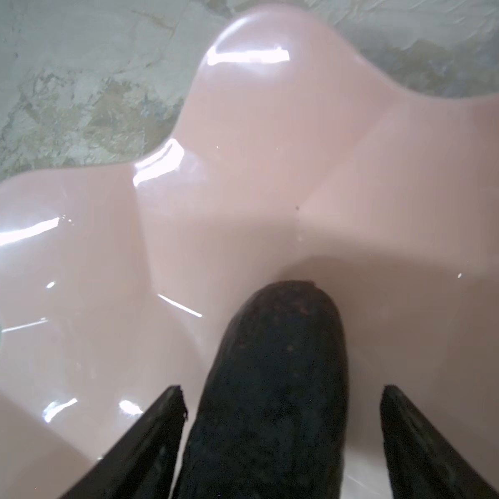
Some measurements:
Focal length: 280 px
To aim the arm at the fruit bowl @ 69,241, jog it 2.9 inches left and 1.8 inches up.
Along where the gripper points, the separation between its tips and the fruit bowl @ 69,241 is 1.1 inches.
